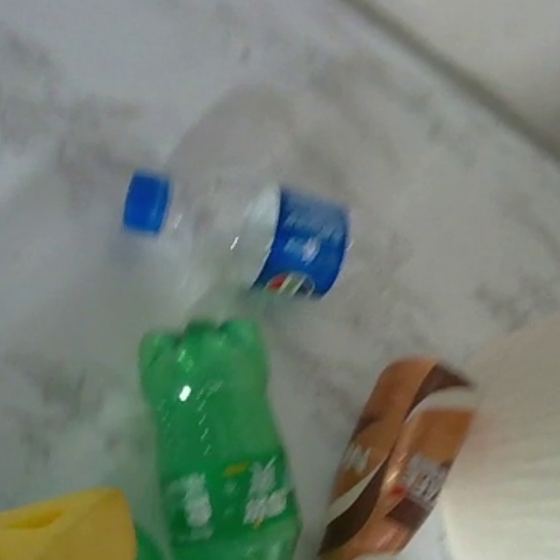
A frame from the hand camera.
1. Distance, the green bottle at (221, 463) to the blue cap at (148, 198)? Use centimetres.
13.6 cm
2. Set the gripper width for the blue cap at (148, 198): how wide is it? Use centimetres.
2.1 cm
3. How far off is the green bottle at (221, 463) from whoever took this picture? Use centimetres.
27.1 cm
